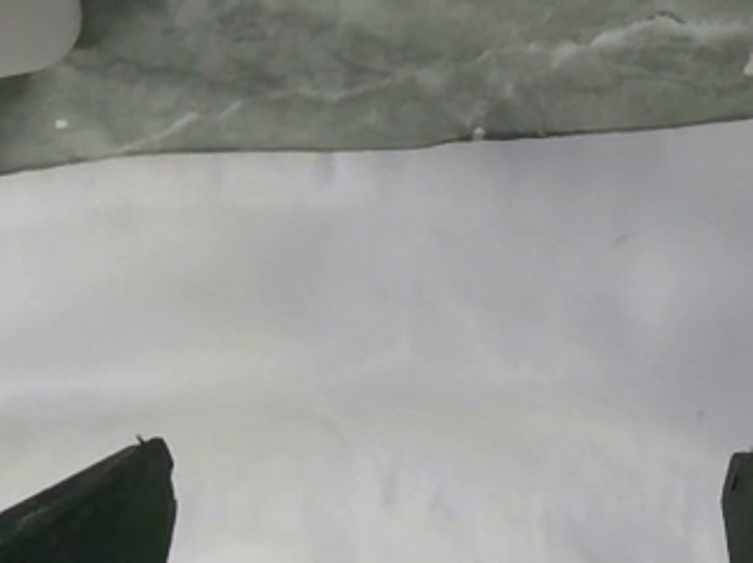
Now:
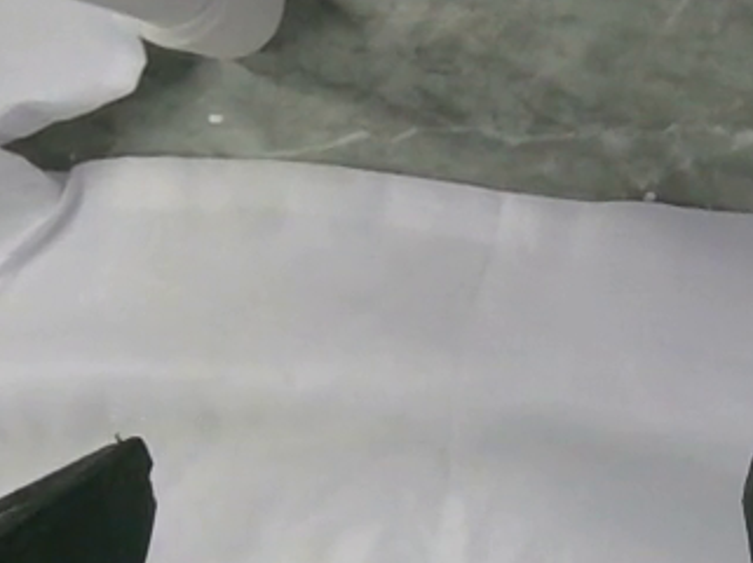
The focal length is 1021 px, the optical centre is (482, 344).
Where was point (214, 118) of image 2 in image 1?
[60, 123]
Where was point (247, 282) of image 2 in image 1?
[121, 282]
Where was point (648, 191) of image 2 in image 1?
[476, 127]
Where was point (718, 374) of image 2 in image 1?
[577, 312]
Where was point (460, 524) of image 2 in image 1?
[371, 482]
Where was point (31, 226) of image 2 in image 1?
out of view
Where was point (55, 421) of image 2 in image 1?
out of view
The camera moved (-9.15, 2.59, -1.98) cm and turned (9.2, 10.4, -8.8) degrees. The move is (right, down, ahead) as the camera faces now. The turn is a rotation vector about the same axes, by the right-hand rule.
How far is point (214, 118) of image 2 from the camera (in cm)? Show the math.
Match in image 1: (60, 123)
Lens distortion: small
With the camera's turn undone = (60, 123) rotated by (-9.2, -10.4, 8.8) degrees = (-130, 197)
Disparity in x = -130 - 214 = -344 px
Pixels from centre = -130 - 482 = -612 px
Depth = (focal length × move right - pixels from centre × move ahead) / disparity = (1021 × (-9.15) - (-612) × (-1.98)) / (-344) = (-9342.15 - 1211.76) / (-344) = -10553.91 / (-344) = 30.7 cm
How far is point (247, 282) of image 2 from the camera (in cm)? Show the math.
Match in image 1: (121, 282)
Lens distortion: small
With the camera's turn undone = (121, 282) rotated by (-9.2, -10.4, 8.8) degrees = (-101, 373)
Disparity in x = -101 - 247 = -348 px
Pixels from centre = -101 - 482 = -583 px
Depth = (focal length × move right - pixels from centre × move ahead) / disparity = (1021 × (-9.15) - (-583) × (-1.98)) / (-348) = (-9342.15 - 1154.34) / (-348) = -10496.49 / (-348) = 30.2 cm
